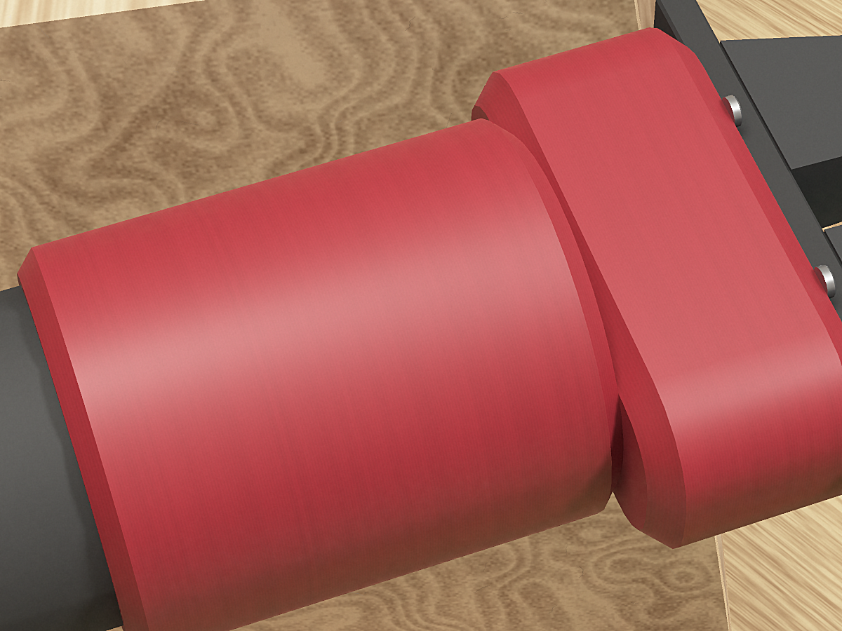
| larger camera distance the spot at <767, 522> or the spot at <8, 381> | the spot at <767, 522> |
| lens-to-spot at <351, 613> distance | 58.8 cm |
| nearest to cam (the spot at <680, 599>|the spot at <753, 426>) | the spot at <753, 426> |
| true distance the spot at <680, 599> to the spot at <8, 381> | 27.4 cm |
